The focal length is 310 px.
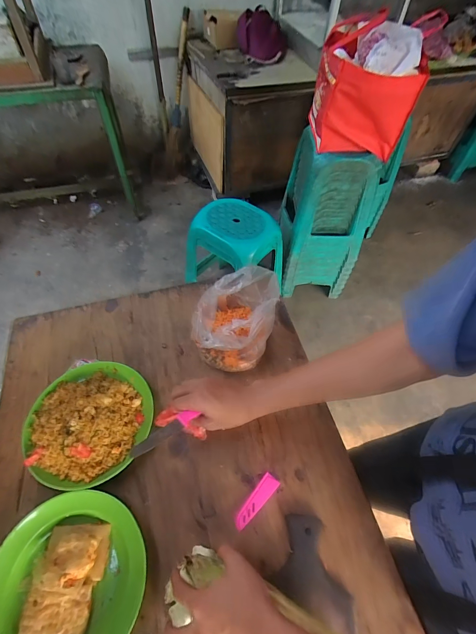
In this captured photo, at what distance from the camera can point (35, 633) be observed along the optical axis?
0.412 m

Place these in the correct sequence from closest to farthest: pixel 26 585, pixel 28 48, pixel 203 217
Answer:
pixel 26 585 → pixel 203 217 → pixel 28 48

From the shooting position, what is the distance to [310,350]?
1743 mm

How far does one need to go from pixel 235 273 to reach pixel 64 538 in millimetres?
501

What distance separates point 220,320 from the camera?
65.0cm

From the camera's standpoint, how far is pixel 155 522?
482mm

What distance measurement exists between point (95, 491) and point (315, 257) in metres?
1.460

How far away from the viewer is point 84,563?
1.453ft

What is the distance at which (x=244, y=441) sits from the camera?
1.830 ft

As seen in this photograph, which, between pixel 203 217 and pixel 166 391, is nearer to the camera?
pixel 166 391

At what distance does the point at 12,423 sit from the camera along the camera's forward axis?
1.979 ft

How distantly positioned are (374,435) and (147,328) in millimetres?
1210

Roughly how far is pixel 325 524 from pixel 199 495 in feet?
0.655

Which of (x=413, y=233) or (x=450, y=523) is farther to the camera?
(x=413, y=233)

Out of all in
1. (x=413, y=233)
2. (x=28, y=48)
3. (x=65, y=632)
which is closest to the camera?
(x=65, y=632)

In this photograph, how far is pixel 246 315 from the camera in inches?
25.87

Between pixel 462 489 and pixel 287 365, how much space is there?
334mm

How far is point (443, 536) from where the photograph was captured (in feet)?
1.211

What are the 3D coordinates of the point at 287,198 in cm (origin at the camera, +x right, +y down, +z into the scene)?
(28.1, -68.4, 180.3)

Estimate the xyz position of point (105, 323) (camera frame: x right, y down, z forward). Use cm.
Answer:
(-31.2, 1.6, 73.6)

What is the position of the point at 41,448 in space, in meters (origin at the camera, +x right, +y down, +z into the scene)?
(-0.330, 0.221, 0.528)

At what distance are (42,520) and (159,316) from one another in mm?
417

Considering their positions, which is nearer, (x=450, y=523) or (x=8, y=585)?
(x=450, y=523)
